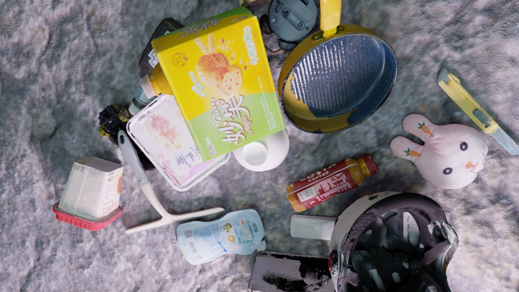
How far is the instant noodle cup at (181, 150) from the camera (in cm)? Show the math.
Edges: (146, 105), (206, 176)
True size: about 18.1 cm
Size in pixels = sqrt((206 - 146)^2 + (176 - 105)^2) = 93 px
Focal length: about 370 px
Distance from the camera = focal length * true size / size in pixels = 370 * 18.1 / 93 = 72.0 cm
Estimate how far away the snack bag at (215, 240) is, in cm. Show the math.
Edges: (178, 245), (264, 228)
True size: about 18.9 cm
Size in pixels = sqrt((264 - 178)^2 + (245 - 228)^2) = 88 px
Distance from the camera = focal length * true size / size in pixels = 370 * 18.9 / 88 = 79.5 cm
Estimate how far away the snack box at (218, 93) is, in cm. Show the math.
Edges: (199, 21), (249, 143)
True size: about 21.6 cm
Size in pixels = sqrt((249 - 199)^2 + (143 - 21)^2) = 132 px
Distance from the camera = focal length * true size / size in pixels = 370 * 21.6 / 132 = 60.5 cm
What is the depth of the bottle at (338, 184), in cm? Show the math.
Edges: (288, 200), (375, 162)
True size: about 18.1 cm
Size in pixels = sqrt((375 - 288)^2 + (200 - 162)^2) = 95 px
Distance from the camera = focal length * true size / size in pixels = 370 * 18.1 / 95 = 70.5 cm
